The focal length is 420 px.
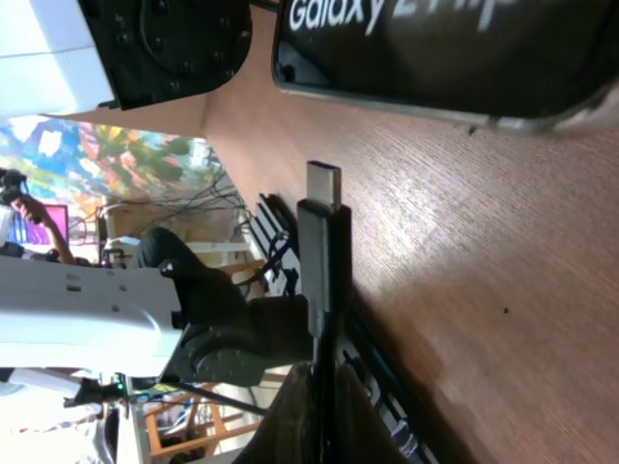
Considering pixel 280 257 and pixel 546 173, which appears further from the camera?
pixel 280 257

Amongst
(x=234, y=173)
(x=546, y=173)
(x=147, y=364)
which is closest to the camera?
(x=546, y=173)

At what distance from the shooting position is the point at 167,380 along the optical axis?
309mm

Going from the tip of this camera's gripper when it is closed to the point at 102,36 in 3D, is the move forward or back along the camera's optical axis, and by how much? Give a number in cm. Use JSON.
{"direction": "forward", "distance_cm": 7.0}

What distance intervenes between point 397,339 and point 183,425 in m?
3.301

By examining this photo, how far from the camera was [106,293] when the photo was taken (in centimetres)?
27.5

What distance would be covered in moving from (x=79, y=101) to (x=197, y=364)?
19.7 cm

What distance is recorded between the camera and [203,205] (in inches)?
113.87

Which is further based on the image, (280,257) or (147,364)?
(280,257)

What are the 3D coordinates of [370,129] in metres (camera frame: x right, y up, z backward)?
(0.055, 0.091, -0.370)

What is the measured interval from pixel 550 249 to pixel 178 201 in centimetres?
279.7

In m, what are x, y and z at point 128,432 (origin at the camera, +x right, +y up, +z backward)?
(-0.753, -0.836, -1.771)

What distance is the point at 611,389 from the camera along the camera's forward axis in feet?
0.660

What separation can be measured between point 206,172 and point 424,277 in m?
2.554

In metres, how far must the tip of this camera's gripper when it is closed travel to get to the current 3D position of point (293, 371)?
0.012

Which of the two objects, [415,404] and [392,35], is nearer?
[392,35]

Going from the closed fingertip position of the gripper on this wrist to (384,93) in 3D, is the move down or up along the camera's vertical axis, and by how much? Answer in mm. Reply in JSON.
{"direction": "up", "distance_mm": 54}

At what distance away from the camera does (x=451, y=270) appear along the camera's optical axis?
289 mm

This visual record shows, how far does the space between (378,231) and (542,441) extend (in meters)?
0.191

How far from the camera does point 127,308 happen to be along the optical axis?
0.900ft

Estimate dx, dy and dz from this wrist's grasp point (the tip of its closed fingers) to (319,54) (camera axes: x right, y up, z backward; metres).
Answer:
(-0.003, 0.066, 0.021)

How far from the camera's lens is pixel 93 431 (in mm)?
2920

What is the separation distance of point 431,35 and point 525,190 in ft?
0.727

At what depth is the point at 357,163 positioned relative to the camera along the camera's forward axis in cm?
38.6

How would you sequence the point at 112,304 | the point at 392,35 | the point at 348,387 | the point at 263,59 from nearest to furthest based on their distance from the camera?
the point at 392,35
the point at 348,387
the point at 112,304
the point at 263,59

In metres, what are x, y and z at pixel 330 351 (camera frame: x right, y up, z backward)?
(0.005, -0.026, -0.090)

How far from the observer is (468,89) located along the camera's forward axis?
4.7 centimetres
